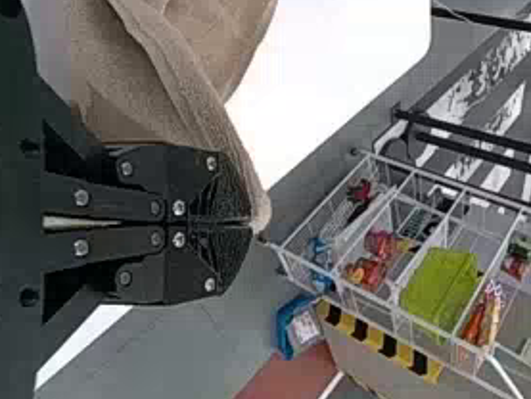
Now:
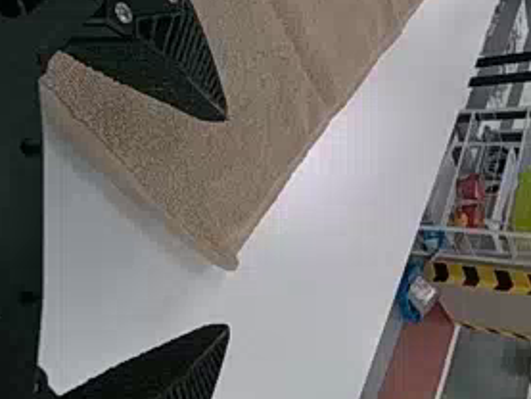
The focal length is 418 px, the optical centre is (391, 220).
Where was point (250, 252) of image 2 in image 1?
out of view
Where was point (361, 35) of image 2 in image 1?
[61, 49]
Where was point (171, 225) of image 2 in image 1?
out of view
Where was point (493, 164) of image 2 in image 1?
[428, 225]
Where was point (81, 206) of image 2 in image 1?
out of view
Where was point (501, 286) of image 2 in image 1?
[384, 351]
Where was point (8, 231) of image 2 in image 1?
on the gripper
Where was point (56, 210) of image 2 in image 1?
out of view
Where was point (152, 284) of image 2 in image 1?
out of view
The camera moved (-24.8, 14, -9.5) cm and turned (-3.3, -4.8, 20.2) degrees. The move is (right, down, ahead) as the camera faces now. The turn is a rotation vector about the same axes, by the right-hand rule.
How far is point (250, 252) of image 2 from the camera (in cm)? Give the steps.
Same point in image 1: out of view, so can't triangulate
Estimated depth ≈ 33.7 cm
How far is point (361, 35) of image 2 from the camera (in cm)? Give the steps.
Same point in image 1: (61, 49)
Lens distortion: small
Corrected for the turn = (61, 49) rotated by (3.3, 4.8, -20.2) degrees = (69, 147)
Disparity in x = 69 - 361 = -292 px
Pixels from centre = 69 - 391 = -322 px
Depth = (focal length · move right - pixels from centre · move ahead) / disparity = (418 · (-24.8) - (-322) · (-9.5)) / (-292) = (-10366.4 - 3059) / (-292) = -13425.4 / (-292) = 46.0 cm
